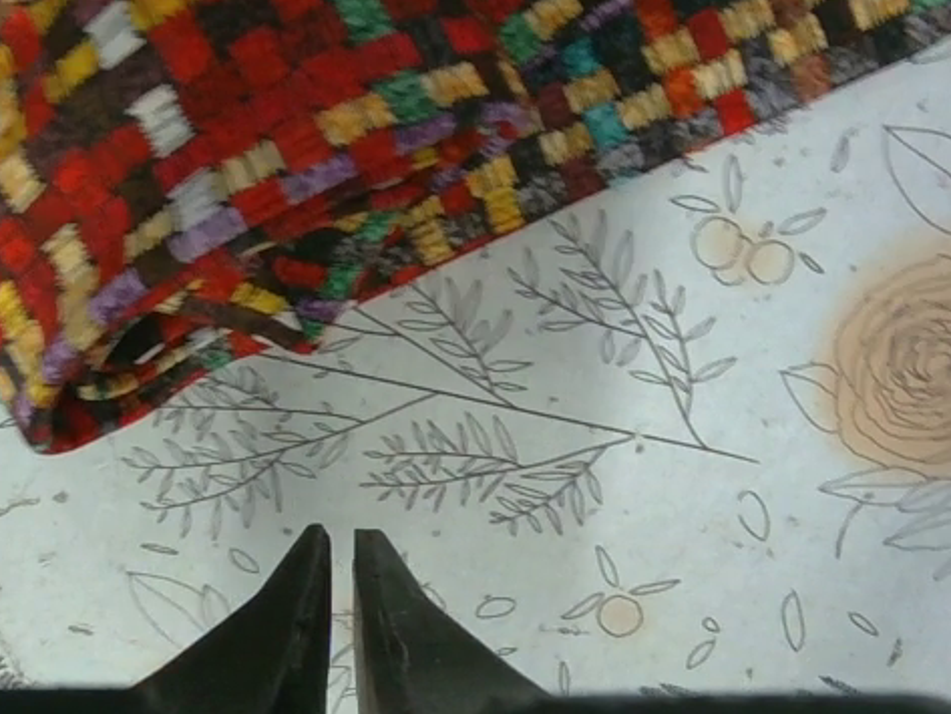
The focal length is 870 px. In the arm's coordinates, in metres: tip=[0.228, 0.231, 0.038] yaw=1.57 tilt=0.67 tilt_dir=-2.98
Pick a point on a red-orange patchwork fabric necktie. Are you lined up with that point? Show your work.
Red-orange patchwork fabric necktie: pixel (177, 141)
Where the gripper would land if lowered straight down: (366, 496)
Error right in the image: about -0.017 m
Error up in the image: about 0.064 m
Image right, in the arm's axes = (cos(yaw), sin(yaw)) = (cos(1.57), sin(1.57)) = (0.001, 1.000)
Image up, in the arm's axes = (-sin(yaw), cos(yaw)) = (-1.000, 0.001)
Move = error right * image right + error up * image up = -0.017 * (0.001, 1.000) + 0.064 * (-1.000, 0.001) = (-0.064, -0.017) m
New position = tip + move = (0.228, 0.231) + (-0.064, -0.017) = (0.164, 0.214) m
Length of the move = sqrt((-0.064)^2 + (-0.017)^2) = 0.066 m
Lined up (within 0.02 m)? 0.066 >= 0.02, so no
